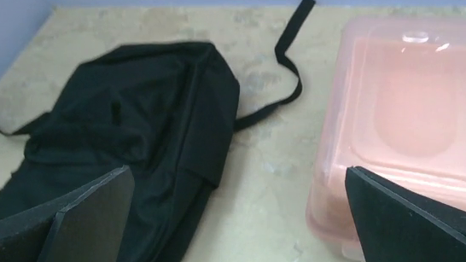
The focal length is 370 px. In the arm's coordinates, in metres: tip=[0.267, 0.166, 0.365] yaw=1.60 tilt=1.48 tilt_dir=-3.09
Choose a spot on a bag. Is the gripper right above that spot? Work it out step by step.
Bag: pixel (132, 112)
Spot straight below the gripper: below the image
Gap right in the image ≈ -0.203 m
Gap up in the image ≈ 0.239 m
Image right, in the arm's axes = (cos(yaw), sin(yaw)) = (cos(1.60), sin(1.60)) = (-0.029, 1.000)
Image up, in the arm's axes = (-sin(yaw), cos(yaw)) = (-1.000, -0.029)
Move = gap right * image right + gap up * image up = -0.203 * (-0.029, 1.000) + 0.239 * (-1.000, -0.029) = (-0.233, -0.210) m
Target = tip + move = (0.267, 0.166) + (-0.233, -0.210) = (0.034, -0.044) m
Length of the move = sqrt((-0.233)^2 + (-0.210)^2) = 0.314 m
Lined up (within 0.02 m)? 0.314 >= 0.02, so no
